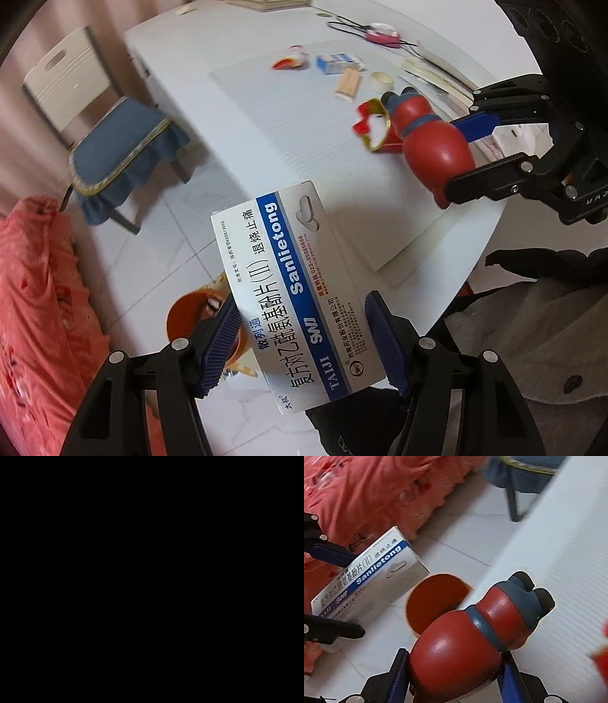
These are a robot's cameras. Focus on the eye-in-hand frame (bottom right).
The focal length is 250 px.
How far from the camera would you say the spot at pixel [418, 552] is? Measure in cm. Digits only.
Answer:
129.2
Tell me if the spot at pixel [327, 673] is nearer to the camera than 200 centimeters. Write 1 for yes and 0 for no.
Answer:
1
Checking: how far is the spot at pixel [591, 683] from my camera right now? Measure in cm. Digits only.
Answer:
19.8
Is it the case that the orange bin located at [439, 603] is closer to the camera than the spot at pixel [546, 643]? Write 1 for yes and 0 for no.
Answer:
0
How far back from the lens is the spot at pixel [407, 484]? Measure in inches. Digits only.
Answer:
41.2
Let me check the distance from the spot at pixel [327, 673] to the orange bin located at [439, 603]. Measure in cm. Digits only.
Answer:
76.4
